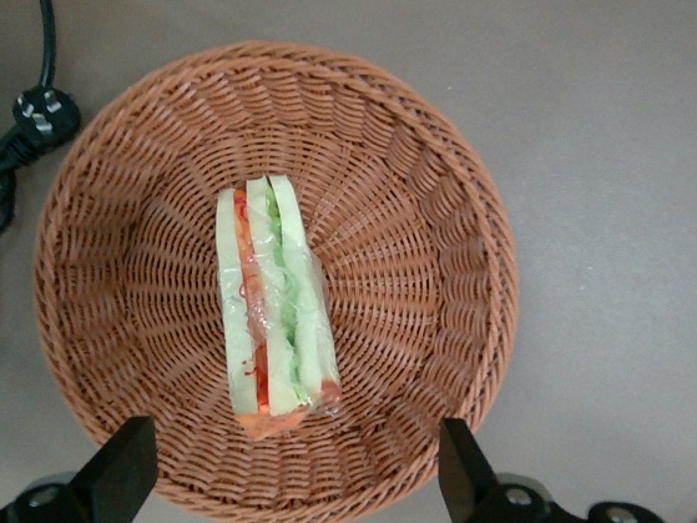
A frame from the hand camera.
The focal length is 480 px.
Let me know whether the basket located at 434,216 is farther from the camera than 5 inches. (Y/N)

Y

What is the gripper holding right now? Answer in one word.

Nothing

What's the difference between how far point 267,300 is and how far point 276,416 is from the camera? [inches] Tell me briefly.

My estimate is 1.3 inches.

How far apart, point to point, are the basket located at 434,216 and the sandwich located at 274,302? [inches] Tell me briefly.

Best guess: 4.8 inches.

Range to the sandwich located at 274,302? [inches] Tell me briefly.

Estimated at 9.5 inches.

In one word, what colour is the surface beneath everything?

Grey

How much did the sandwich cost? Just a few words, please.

Can't tell from the photo.

